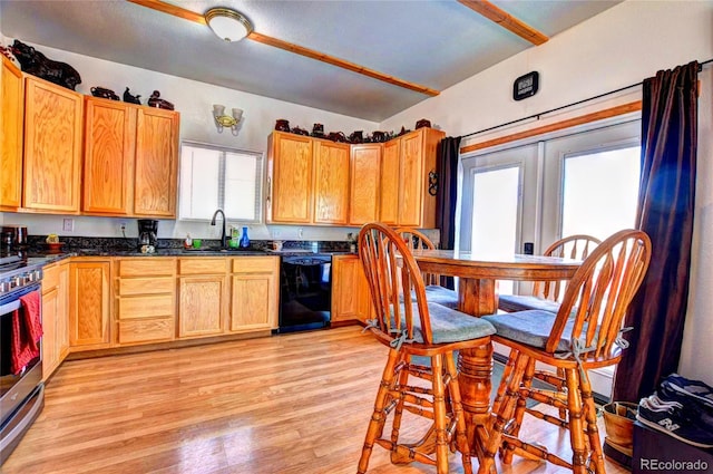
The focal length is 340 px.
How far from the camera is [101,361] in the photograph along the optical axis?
2.75m

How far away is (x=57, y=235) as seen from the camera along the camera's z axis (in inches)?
120

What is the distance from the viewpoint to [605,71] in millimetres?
2324

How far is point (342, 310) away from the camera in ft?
12.8

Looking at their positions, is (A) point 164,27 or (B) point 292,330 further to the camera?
(B) point 292,330

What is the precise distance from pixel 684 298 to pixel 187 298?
140 inches

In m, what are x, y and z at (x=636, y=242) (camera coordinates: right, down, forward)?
(1.01, 0.02, 1.23)

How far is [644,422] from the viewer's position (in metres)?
1.51

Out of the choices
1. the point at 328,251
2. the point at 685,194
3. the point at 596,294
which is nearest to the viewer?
the point at 596,294

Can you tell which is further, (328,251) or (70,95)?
(328,251)

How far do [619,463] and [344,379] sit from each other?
1624 millimetres

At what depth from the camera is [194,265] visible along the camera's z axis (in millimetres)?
3133

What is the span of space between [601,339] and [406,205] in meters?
2.67

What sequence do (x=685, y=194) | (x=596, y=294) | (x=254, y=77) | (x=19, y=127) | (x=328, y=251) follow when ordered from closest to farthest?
(x=596, y=294), (x=685, y=194), (x=19, y=127), (x=254, y=77), (x=328, y=251)

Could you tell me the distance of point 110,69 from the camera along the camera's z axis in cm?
328

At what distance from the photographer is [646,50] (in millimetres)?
2117

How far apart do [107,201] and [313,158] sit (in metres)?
2.04

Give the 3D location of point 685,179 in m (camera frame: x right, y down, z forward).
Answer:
(1.75, -0.31, 1.82)

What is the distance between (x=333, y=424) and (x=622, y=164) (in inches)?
98.5

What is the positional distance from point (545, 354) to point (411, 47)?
101 inches

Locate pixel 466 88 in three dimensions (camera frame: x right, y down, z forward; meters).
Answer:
(1.10, -1.49, 3.42)

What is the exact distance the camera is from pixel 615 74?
7.44 ft

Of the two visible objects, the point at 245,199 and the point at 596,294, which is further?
the point at 245,199
